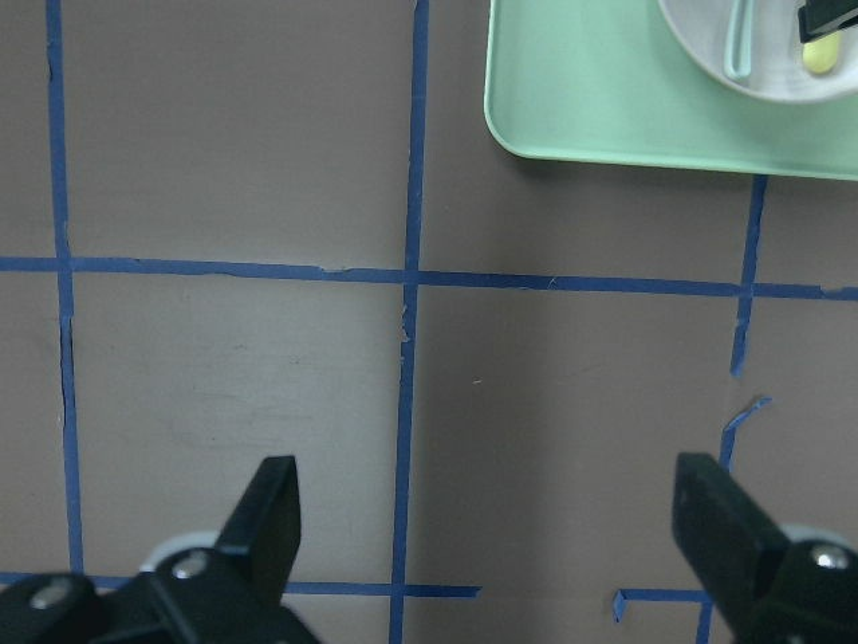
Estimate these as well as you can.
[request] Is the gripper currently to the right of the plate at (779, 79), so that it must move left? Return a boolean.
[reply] false
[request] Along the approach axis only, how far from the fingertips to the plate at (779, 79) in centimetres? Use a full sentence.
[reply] Along the gripper's pointing direction, the plate at (779, 79) lies ahead of the fingertips by 30.3 centimetres.
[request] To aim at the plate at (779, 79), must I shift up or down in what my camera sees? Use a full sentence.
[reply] In the camera picture, the jaws need to travel toward the plate at (779, 79) by going up.
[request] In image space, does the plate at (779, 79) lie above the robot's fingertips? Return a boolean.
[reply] True.
